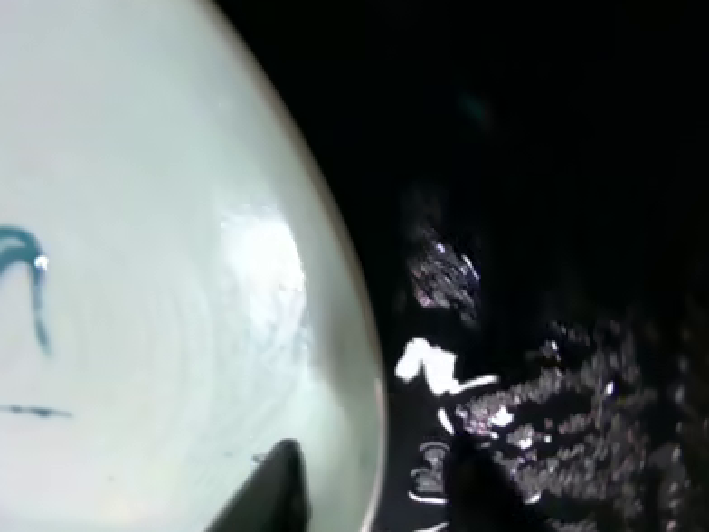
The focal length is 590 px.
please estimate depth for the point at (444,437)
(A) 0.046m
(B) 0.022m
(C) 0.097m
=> (C)
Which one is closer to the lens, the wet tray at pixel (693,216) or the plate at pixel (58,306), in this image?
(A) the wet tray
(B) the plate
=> (A)
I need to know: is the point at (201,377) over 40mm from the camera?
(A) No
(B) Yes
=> (B)
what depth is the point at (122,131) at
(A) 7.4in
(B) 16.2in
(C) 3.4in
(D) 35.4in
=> (C)
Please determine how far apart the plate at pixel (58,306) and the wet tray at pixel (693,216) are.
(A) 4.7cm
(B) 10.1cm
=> (B)
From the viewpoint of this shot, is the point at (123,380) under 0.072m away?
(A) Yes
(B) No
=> (B)
